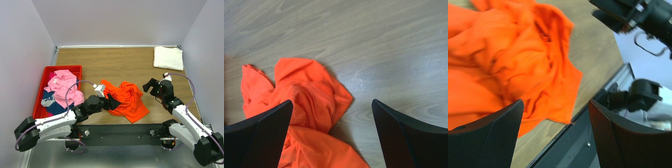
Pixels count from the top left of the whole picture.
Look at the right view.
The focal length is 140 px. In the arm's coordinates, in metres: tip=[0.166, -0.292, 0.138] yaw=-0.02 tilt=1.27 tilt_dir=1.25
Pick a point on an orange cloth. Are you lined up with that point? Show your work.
Orange cloth: at (507, 59)
Spot straight below the gripper: (508, 110)
Offset right in the image ~ -0.034 m
Offset up in the image ~ 0.061 m
Image right, in the arm's axes = (cos(yaw), sin(yaw)) = (cos(-0.02), sin(-0.02)) = (1.000, -0.020)
Image up, in the arm's axes = (-sin(yaw), cos(yaw)) = (0.020, 1.000)
Move = offset right * image right + offset up * image up = -0.034 * (1.000, -0.020) + 0.061 * (0.020, 1.000) = (-0.033, 0.062) m
New position = tip + move = (0.166, -0.292) + (-0.033, 0.062) = (0.133, -0.230) m
Distance to move = sqrt((-0.033)**2 + 0.062**2) = 0.070 m
Lined up (within 0.02 m)? 0.070 >= 0.02, so no
